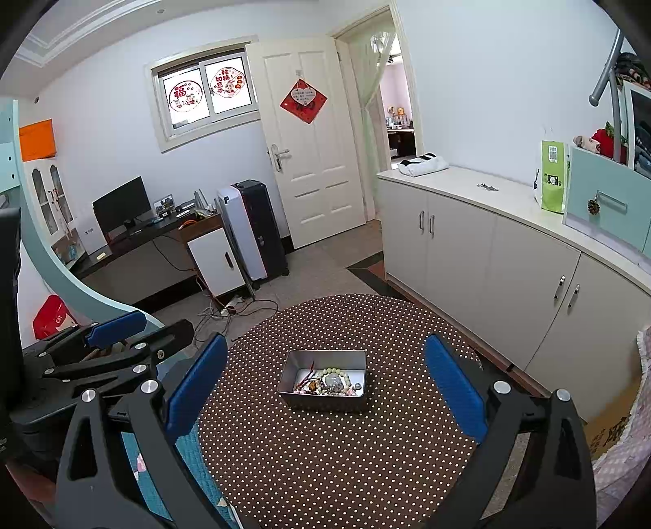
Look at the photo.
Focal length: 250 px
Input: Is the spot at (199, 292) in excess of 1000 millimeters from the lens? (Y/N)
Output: Y
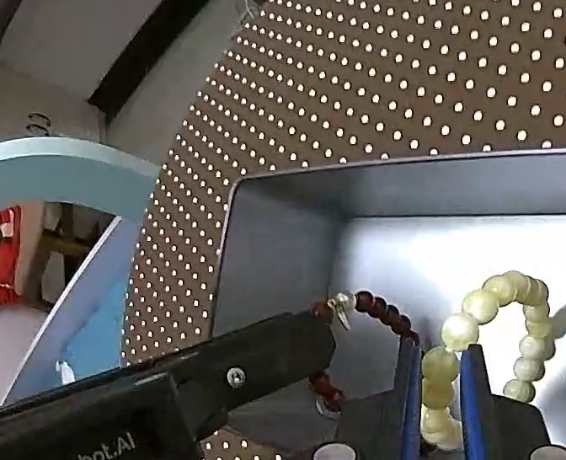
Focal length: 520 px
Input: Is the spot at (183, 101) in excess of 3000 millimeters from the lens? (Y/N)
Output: N
